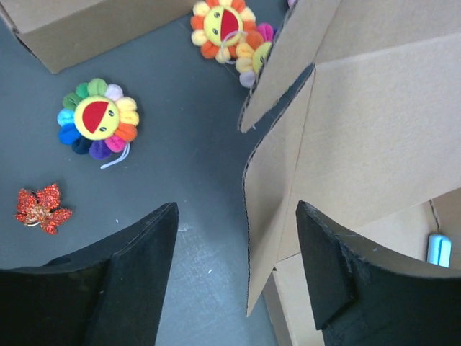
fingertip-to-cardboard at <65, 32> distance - 19.7 cm.
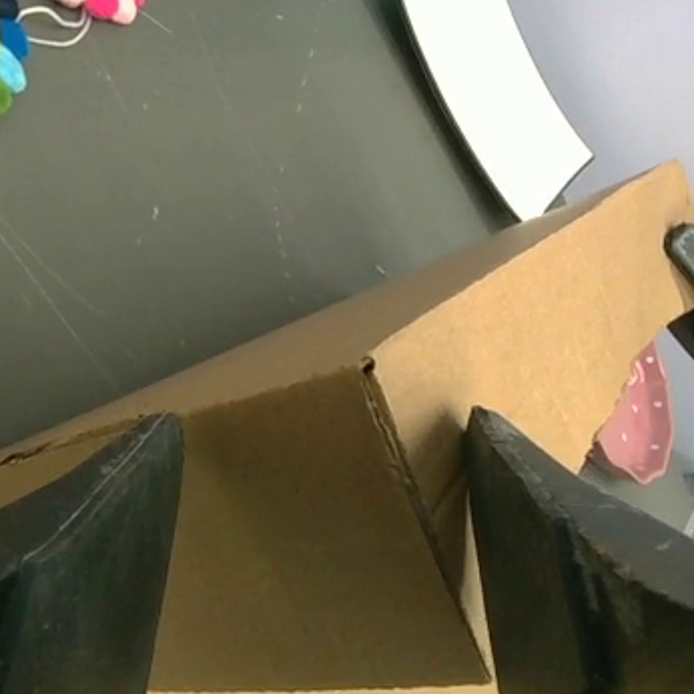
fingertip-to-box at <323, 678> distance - 4.7 cm.
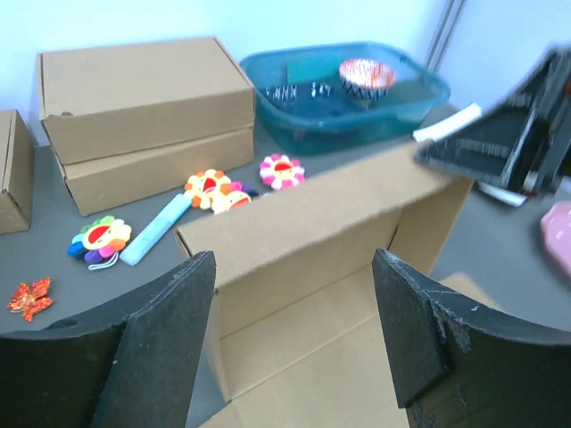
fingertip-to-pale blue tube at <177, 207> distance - 35.2 cm.
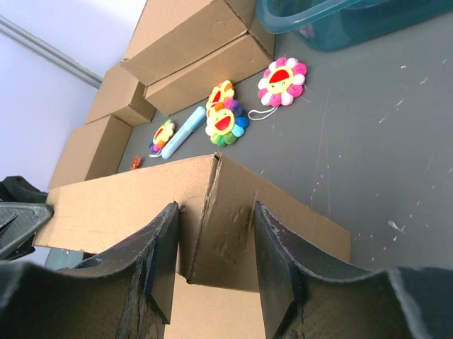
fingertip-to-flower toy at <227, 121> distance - 27.4 cm.
